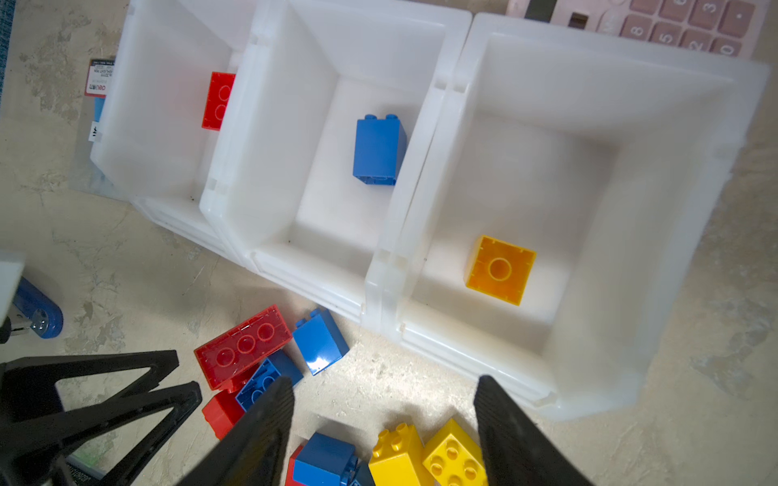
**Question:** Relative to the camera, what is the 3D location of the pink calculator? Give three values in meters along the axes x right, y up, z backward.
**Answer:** [0.183, 0.122, -0.164]

